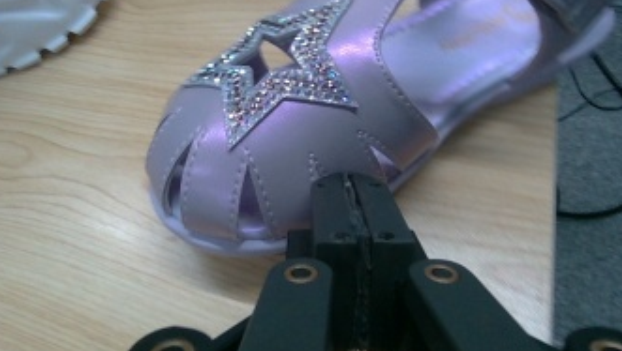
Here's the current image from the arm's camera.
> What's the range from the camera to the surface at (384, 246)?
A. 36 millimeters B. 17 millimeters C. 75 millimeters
C
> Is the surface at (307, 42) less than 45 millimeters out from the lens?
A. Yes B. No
B
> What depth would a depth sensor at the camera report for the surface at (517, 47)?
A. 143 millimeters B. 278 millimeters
A
